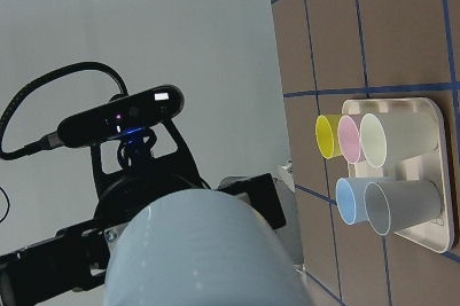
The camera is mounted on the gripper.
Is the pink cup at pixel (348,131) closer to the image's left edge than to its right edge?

No.

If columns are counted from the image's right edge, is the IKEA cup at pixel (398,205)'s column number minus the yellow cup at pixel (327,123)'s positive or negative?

Negative.

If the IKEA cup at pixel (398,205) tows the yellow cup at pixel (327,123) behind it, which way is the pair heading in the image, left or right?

Right.

